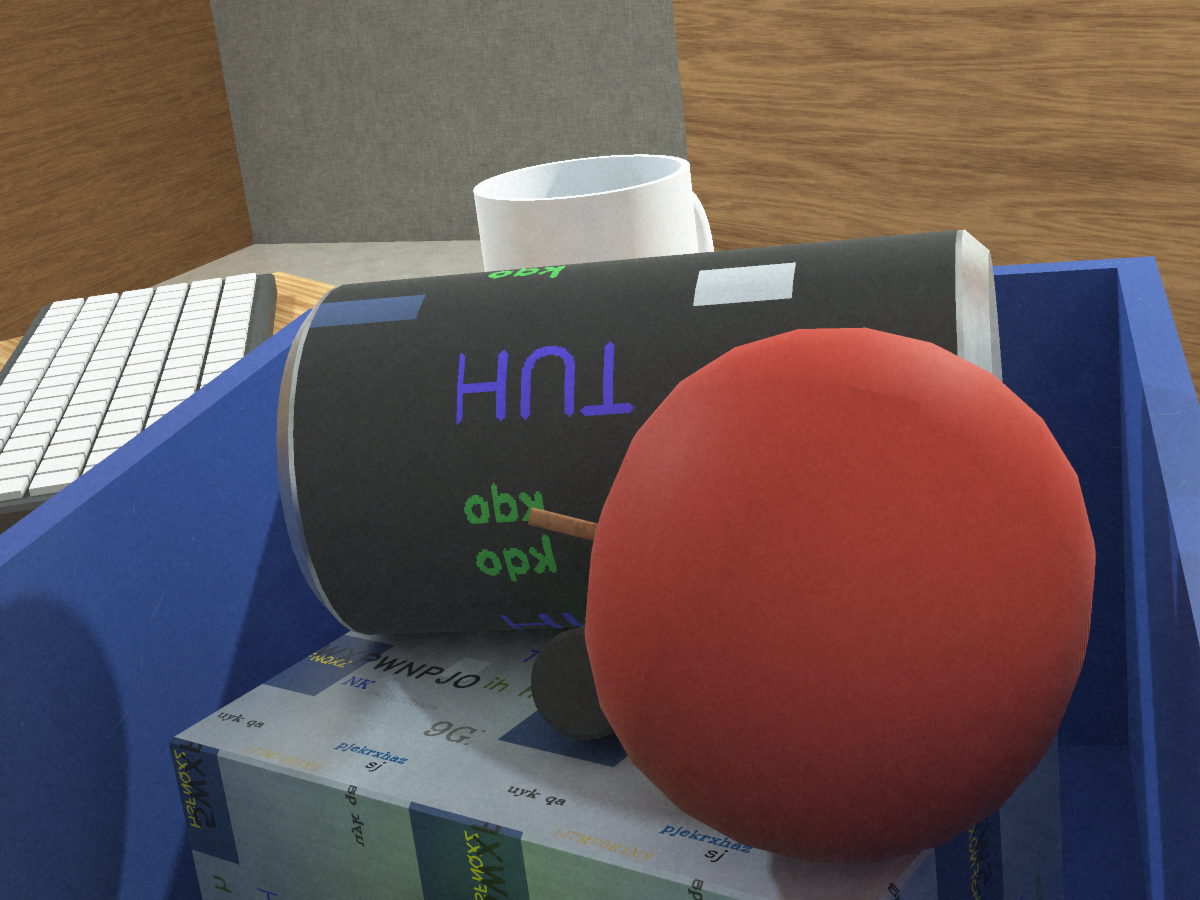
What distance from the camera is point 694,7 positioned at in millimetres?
1205

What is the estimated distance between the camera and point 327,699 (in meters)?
0.316

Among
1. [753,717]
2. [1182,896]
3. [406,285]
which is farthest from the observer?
[406,285]

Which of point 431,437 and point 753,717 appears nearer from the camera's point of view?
point 753,717

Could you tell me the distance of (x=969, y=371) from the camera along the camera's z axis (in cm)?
23.2

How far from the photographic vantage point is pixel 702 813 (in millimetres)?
233

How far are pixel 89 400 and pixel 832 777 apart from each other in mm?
621

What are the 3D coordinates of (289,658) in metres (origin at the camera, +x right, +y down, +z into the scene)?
(-0.070, 0.047, 0.401)

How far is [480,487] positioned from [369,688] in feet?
0.155

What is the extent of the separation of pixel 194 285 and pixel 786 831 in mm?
809

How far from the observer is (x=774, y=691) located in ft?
0.697

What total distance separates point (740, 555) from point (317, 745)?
11.4cm

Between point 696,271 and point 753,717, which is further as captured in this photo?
point 696,271

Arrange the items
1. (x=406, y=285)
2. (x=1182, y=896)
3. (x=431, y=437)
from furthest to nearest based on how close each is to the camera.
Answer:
(x=406, y=285)
(x=431, y=437)
(x=1182, y=896)

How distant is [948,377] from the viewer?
0.227 metres

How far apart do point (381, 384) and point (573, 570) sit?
1.79 inches

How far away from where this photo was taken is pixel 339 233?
189.03 inches

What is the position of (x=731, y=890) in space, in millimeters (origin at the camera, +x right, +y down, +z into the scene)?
(18, 60, 245)

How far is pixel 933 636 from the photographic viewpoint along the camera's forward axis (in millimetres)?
210

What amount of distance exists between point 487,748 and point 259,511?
117 mm

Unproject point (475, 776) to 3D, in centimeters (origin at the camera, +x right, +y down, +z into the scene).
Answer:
(-2.0, 5.2, 28.4)

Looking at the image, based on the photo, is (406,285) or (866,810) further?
(406,285)

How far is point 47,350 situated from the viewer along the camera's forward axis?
87.8cm
